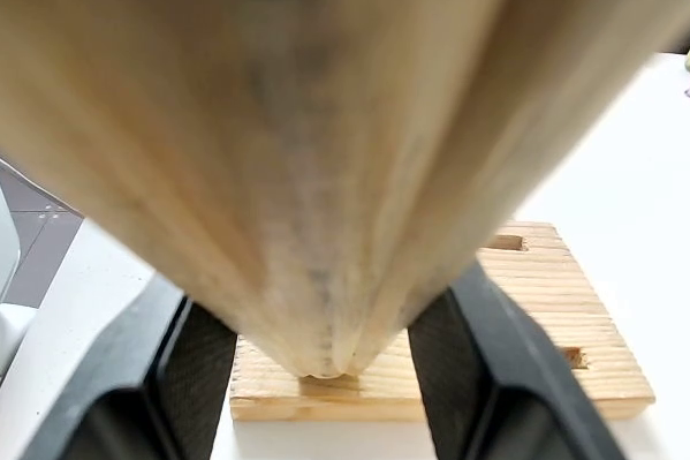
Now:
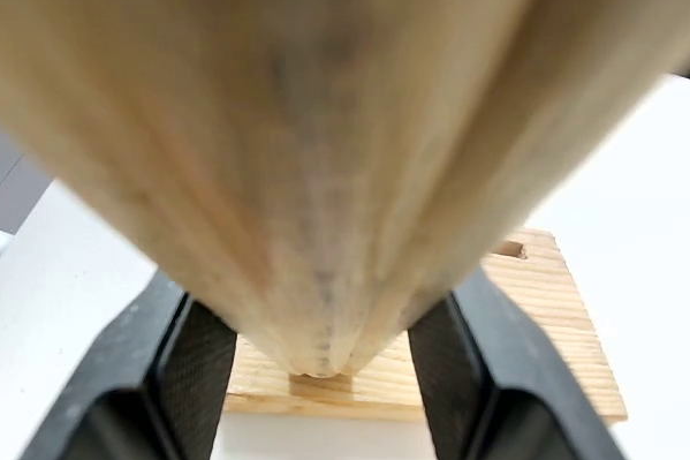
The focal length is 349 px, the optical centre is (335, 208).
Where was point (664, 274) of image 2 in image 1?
[655, 248]
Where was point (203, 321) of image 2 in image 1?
on the gripper
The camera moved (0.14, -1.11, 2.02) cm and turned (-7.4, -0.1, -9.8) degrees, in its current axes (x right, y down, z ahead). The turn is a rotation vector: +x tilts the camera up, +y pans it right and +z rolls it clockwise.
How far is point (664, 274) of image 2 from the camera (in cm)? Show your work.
In image 1: (655, 248)
Lens distortion: small
Without the rotation = (655, 248) rotated by (7.4, 0.1, 9.8) degrees = (643, 256)
Parallax in x = 643 − 664 = -21 px
Pixels from centre = 643 − 335 = 308 px
Depth = (focal length × move right − pixels from centre × move ahead) / parallax = (349 × 0.14 − 308 × 2.02) / (-21) = (48.86 − 622.16) / (-21) = -573.3 / (-21) = 27.3 cm
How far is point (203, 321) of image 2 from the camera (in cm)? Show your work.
In image 1: it moves with the camera, so can't triangulate
Depth ≈ 6.9 cm
